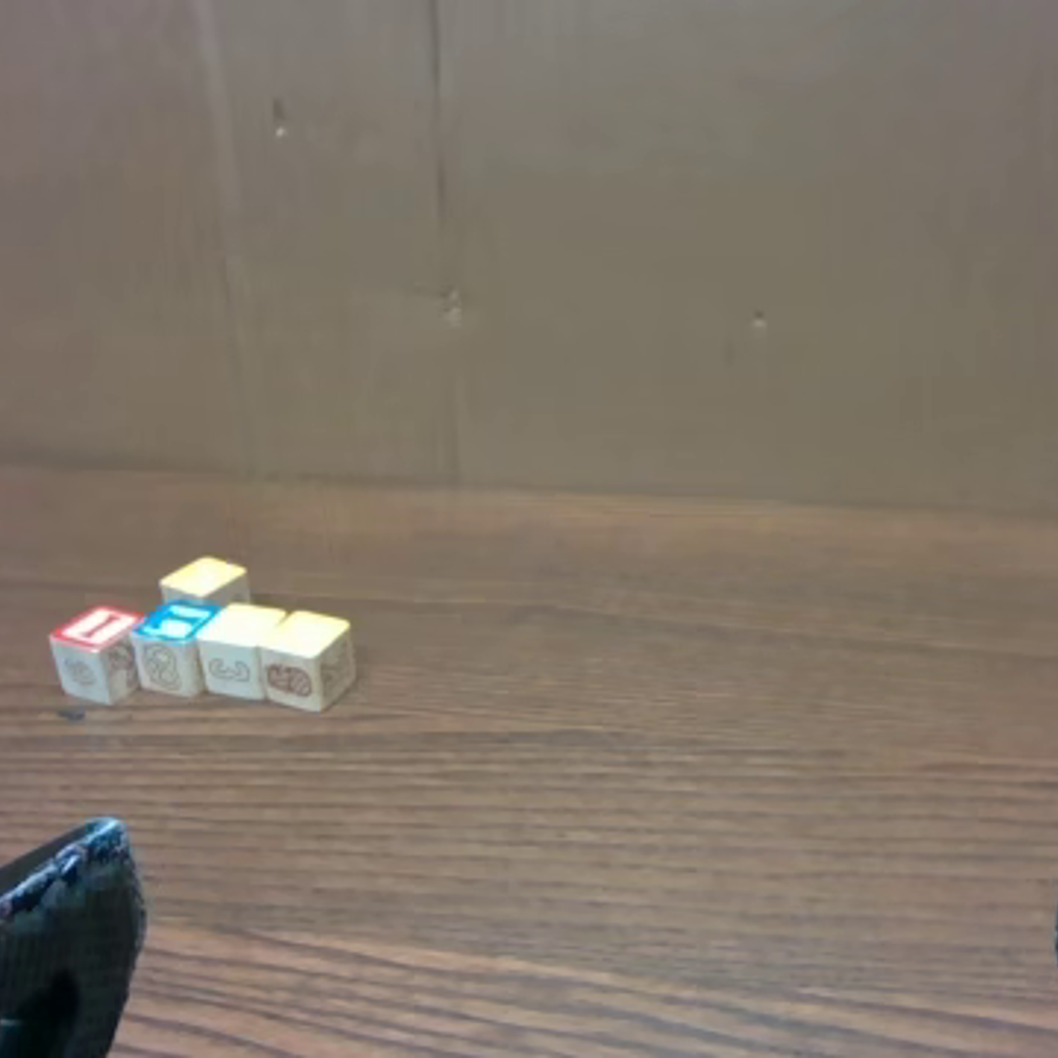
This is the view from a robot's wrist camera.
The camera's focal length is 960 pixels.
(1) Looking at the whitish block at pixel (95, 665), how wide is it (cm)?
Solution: 3.4
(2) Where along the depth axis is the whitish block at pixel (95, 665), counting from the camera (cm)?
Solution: 41.6
